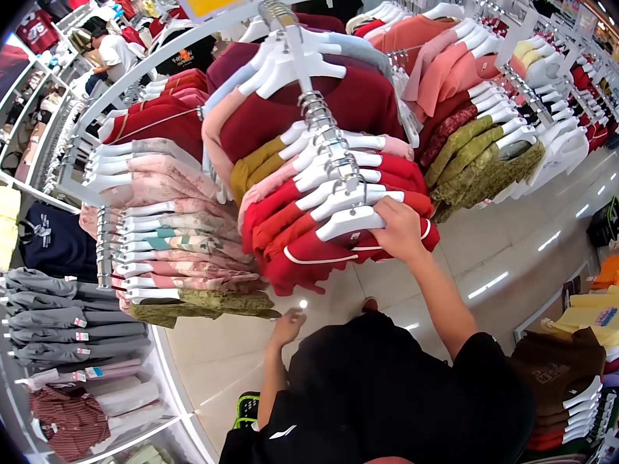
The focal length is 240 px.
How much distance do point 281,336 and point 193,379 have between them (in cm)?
187.7

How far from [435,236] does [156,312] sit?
2.718 feet

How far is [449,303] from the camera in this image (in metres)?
0.382

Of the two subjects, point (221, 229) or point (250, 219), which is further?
point (221, 229)

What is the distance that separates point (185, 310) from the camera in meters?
0.788

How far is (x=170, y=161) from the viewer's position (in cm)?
48.0

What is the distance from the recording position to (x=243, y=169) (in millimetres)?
532

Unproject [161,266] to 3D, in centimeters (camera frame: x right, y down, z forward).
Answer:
(-36.6, 8.4, 50.8)

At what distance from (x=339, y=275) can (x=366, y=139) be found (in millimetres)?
1092

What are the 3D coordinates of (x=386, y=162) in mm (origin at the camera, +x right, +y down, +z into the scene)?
(177, -162, 518)

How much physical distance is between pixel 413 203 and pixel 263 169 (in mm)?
348

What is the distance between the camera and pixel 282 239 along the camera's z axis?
501 mm

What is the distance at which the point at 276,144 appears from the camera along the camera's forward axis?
0.507 m

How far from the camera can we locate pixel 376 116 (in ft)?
1.669

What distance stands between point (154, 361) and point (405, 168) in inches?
90.34

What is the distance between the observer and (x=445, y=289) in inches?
15.24

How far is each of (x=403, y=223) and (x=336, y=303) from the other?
4.078 ft

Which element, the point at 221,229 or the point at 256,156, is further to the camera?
the point at 221,229

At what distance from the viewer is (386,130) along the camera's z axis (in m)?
0.558

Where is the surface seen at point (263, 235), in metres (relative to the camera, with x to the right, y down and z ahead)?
(-0.096, 0.006, 0.495)
